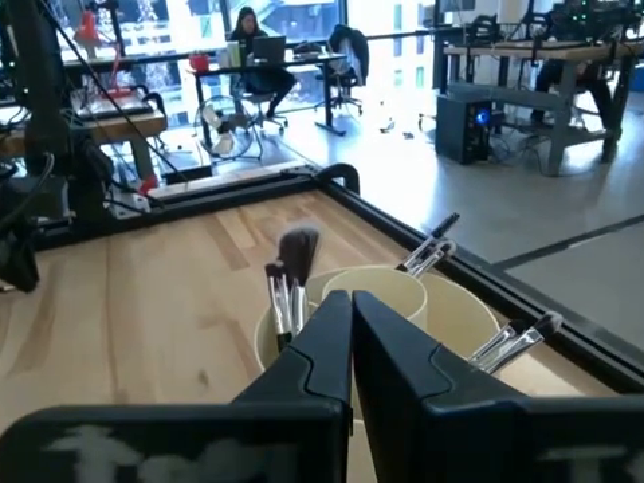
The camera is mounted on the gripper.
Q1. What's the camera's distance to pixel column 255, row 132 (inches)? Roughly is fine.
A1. I'd say 166in.

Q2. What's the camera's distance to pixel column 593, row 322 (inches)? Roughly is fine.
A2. I'd say 66in.

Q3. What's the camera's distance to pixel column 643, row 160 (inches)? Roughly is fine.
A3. I'd say 129in.

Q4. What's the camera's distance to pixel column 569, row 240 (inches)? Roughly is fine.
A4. I'd say 89in.

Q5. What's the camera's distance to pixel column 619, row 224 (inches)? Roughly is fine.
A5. I'd say 94in.

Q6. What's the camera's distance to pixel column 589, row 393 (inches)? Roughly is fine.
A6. I'd say 13in.

